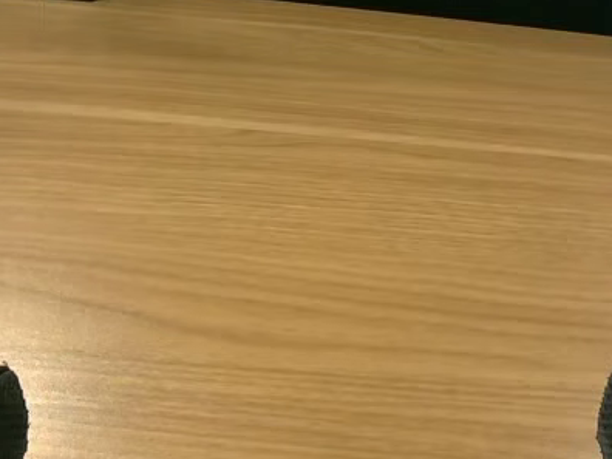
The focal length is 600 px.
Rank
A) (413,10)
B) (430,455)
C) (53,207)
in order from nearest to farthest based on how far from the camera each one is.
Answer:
(430,455)
(53,207)
(413,10)

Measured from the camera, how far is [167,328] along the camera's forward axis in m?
0.279

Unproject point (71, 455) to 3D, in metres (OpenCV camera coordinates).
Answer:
(-0.088, 0.084, 0.231)

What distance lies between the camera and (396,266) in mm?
322

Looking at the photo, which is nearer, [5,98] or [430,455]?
[430,455]

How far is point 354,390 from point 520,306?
0.103m

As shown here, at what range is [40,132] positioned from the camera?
38.3cm

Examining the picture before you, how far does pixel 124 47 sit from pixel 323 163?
215 mm

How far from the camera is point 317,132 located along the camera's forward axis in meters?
0.413

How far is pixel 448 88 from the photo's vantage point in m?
0.479

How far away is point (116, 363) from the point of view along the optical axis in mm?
262

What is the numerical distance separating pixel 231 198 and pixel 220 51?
0.192 metres

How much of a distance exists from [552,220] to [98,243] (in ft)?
0.862

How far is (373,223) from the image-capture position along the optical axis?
34.7 cm

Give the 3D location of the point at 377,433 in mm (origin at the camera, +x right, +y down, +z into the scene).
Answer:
(29, 82, 250)

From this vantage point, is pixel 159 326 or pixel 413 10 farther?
pixel 413 10

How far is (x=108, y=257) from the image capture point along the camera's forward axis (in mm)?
308

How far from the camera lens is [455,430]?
254mm

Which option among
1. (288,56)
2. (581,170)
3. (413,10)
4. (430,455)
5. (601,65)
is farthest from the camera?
(413,10)

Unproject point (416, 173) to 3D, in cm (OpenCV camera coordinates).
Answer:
(7.1, -3.6, 38.7)

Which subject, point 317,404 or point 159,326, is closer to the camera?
point 317,404

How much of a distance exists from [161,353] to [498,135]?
28.8 centimetres
